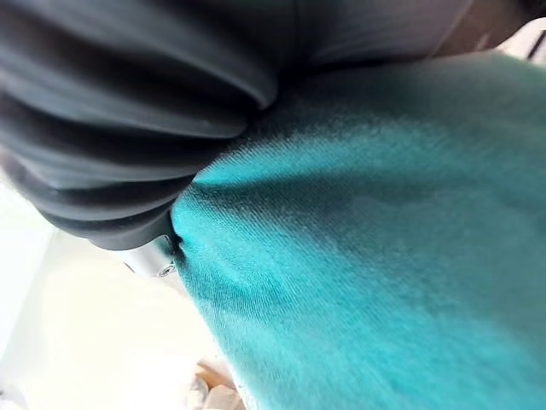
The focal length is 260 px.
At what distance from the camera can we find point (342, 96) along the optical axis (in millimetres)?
62

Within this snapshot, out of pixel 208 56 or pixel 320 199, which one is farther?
pixel 320 199

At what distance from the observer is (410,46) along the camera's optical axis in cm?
5.7

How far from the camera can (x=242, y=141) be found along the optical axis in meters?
0.07

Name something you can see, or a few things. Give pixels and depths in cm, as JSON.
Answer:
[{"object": "teal cloth", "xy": [367, 257], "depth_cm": 6.1}]

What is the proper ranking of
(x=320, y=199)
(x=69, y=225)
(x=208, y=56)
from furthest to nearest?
(x=69, y=225) → (x=320, y=199) → (x=208, y=56)

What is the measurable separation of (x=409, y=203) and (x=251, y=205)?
0.04 m

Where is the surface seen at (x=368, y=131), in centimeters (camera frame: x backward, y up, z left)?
(-6.1, 2.0, -2.4)

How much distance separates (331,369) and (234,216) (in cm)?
6.4

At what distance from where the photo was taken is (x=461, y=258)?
5.6 centimetres

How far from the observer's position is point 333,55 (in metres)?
0.06

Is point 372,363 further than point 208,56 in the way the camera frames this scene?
Yes

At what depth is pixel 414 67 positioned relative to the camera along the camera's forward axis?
60 millimetres

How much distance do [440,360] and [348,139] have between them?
5.6cm

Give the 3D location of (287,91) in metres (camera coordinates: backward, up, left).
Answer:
(-0.065, 0.031, -0.005)

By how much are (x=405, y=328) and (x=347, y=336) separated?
15mm

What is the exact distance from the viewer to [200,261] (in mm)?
94

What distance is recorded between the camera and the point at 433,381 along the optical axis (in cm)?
6.9
